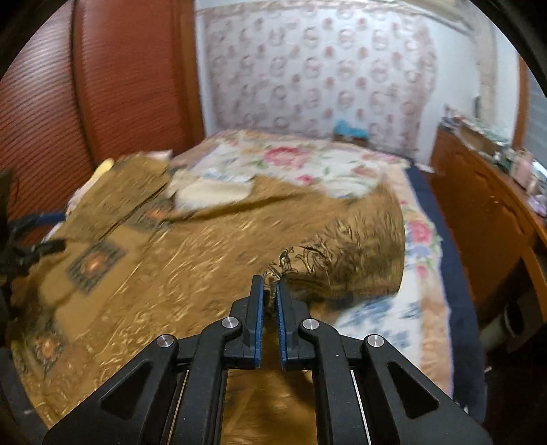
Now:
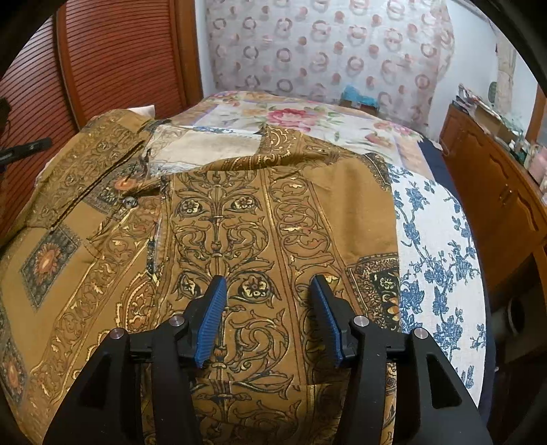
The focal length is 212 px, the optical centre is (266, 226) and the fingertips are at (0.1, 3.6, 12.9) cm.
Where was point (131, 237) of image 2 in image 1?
[169, 247]
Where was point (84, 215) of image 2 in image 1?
[126, 234]
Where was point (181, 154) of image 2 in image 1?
[196, 195]
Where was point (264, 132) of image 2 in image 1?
[252, 182]
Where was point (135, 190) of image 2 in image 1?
[168, 219]
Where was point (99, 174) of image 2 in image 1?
[133, 205]
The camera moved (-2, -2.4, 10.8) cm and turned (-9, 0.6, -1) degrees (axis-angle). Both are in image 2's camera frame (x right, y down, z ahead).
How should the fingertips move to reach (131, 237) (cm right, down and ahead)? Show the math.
Match in image 1: (169, 247)
Lens distortion: too large to triangulate
Depth ≈ 14.8 cm
Right of the camera ≈ -11.0 cm
Down from the camera ≈ 0.9 cm
Offset = (right, down, depth) - fingertips = (-11.0, 0.9, 14.8) - (0.1, 3.6, 12.9) = (-11.1, -2.7, 1.9) cm
Would the fingertips close on that exact spot? no
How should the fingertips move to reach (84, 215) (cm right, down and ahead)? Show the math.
Match in image 1: (126, 234)
Lens distortion: too large to triangulate
Depth ≈ 16.5 cm
Right of the camera ≈ -19.6 cm
Down from the camera ≈ -1.3 cm
Offset = (right, down, depth) - fingertips = (-19.6, -1.3, 16.5) - (0.1, 3.6, 12.9) = (-19.7, -4.9, 3.6) cm
Would the fingertips close on that exact spot? no
